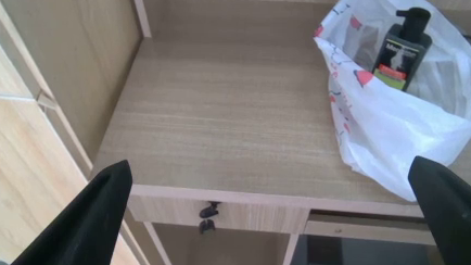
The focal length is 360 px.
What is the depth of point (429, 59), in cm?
56.2
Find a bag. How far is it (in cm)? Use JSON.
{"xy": [395, 125], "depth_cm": 42.2}
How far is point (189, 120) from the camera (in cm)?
54.8
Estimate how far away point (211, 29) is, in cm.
67.5
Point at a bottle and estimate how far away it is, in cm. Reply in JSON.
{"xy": [405, 46], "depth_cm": 50.1}
